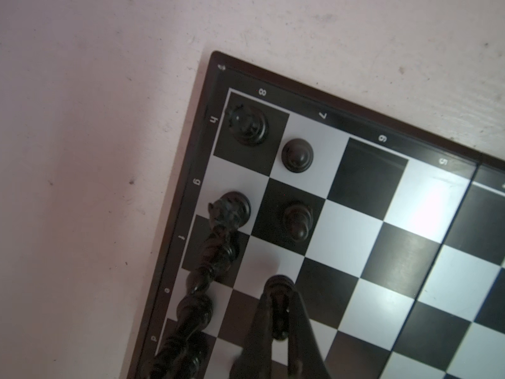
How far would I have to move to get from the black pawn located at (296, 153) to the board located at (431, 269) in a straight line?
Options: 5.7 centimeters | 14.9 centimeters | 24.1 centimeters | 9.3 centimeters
9.3 centimeters
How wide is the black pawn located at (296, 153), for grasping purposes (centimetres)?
1.5 centimeters
